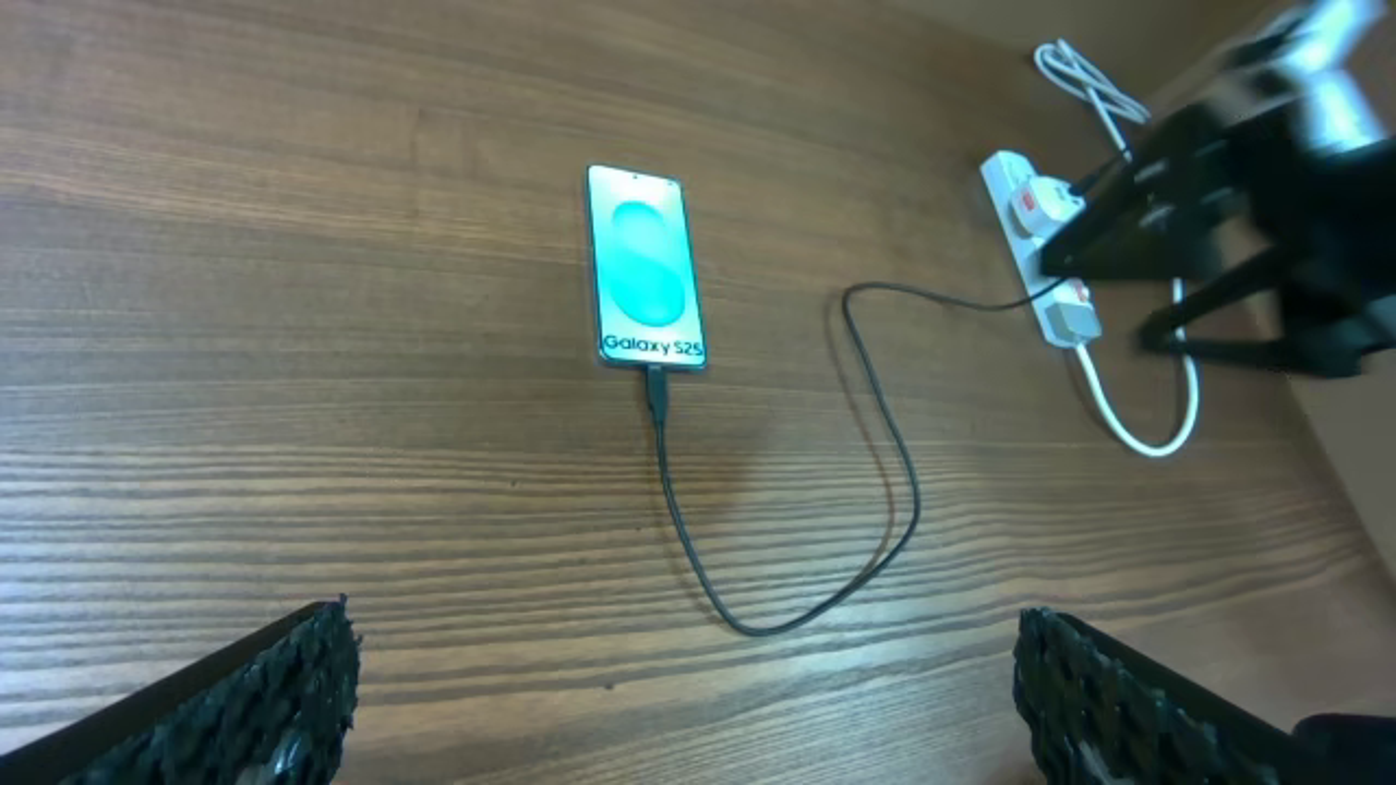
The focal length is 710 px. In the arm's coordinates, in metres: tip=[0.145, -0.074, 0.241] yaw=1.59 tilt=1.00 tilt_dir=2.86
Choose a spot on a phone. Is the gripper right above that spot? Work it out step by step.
Phone: pixel (642, 254)
Spot straight below the gripper: (437, 720)
Gap right in the picture ≈ 0.077 m
Gap up in the picture ≈ 0.274 m
Picture right, in the arm's axes = (cos(yaw), sin(yaw)) = (cos(1.59), sin(1.59)) = (-0.019, 1.000)
Picture up, in the arm's axes = (-sin(yaw), cos(yaw)) = (-1.000, -0.019)
Move = gap right × picture right + gap up × picture up = 0.077 × (-0.019, 1.000) + 0.274 × (-1.000, -0.019) = (-0.275, 0.072) m
New position = tip + move = (0.145, -0.074) + (-0.275, 0.072) = (-0.130, -0.002) m
Length of the move = √((-0.275)² + 0.072²) = 0.284 m
Lined up (within 0.02 m)? 0.284 ≥ 0.02, so no
